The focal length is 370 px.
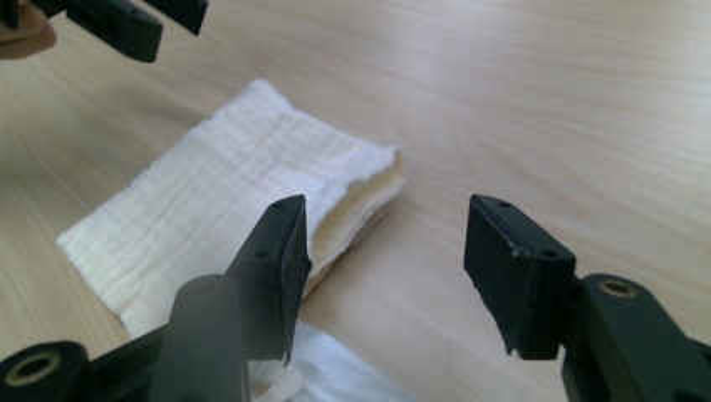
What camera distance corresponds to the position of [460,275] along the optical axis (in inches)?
6.58

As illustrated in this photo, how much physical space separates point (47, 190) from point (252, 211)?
175 millimetres

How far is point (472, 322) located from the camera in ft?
0.505

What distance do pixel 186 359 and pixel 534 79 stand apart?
0.830ft

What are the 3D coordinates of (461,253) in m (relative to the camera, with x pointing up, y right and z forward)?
(-0.025, 0.051, 0.173)

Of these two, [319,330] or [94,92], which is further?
[94,92]

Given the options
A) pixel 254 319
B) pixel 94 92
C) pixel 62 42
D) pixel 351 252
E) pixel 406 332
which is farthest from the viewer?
pixel 62 42

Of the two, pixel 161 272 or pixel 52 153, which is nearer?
pixel 161 272

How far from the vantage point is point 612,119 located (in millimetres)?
205

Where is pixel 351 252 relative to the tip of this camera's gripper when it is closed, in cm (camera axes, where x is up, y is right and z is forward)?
(-1.9, -1.1, 7.1)

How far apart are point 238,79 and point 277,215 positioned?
0.240 m

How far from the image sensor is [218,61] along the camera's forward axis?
31.7 centimetres

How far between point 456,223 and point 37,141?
33.5 cm

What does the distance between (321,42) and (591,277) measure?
290 millimetres

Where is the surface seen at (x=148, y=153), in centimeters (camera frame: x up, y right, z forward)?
(3.4, -14.8, 26.0)

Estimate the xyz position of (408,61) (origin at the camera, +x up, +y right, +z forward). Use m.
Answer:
(0.104, 0.040, 0.270)

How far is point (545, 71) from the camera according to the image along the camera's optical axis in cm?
23.9

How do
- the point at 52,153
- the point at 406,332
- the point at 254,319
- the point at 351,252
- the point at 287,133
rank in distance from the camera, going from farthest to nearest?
the point at 52,153 > the point at 287,133 > the point at 351,252 > the point at 406,332 > the point at 254,319

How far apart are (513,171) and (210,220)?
0.165m

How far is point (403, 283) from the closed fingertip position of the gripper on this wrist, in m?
0.067

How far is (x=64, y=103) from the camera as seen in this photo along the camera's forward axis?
1.067 ft

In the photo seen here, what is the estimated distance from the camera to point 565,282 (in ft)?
0.225

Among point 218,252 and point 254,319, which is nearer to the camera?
point 254,319

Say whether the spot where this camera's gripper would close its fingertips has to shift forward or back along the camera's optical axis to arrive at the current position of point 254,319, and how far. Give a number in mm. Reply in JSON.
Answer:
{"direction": "back", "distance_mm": 41}

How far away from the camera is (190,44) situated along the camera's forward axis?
34.6cm

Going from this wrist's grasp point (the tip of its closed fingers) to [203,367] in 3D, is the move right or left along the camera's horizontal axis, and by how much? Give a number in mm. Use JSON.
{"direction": "left", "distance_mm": 30}

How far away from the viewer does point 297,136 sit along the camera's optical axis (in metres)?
0.209
